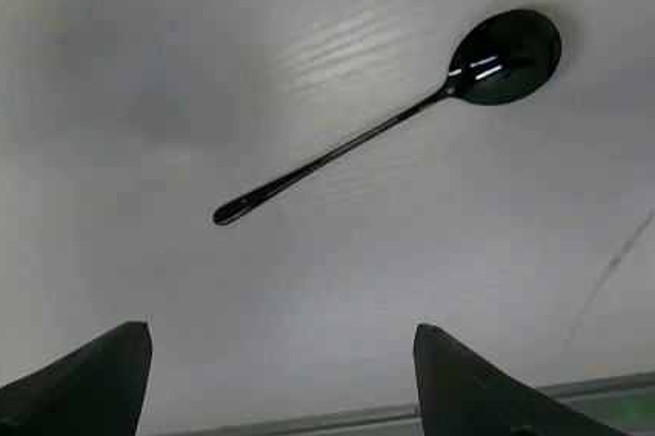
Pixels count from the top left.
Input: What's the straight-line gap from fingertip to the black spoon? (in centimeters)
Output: 18.5 centimetres
